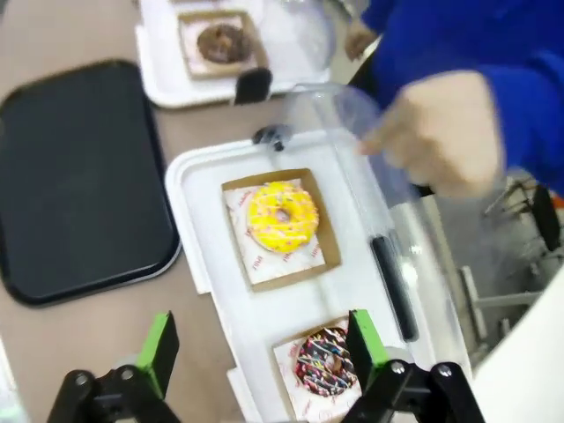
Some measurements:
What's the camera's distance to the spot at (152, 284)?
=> Roughly 14.5 in from the viewpoint.
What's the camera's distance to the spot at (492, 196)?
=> Roughly 78.9 in from the viewpoint.
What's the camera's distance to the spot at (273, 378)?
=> Roughly 14.9 in from the viewpoint.
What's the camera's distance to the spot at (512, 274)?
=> Roughly 74.9 in from the viewpoint.
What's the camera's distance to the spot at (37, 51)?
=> Roughly 15.1 in from the viewpoint.
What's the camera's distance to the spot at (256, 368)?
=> Roughly 14.8 in from the viewpoint.
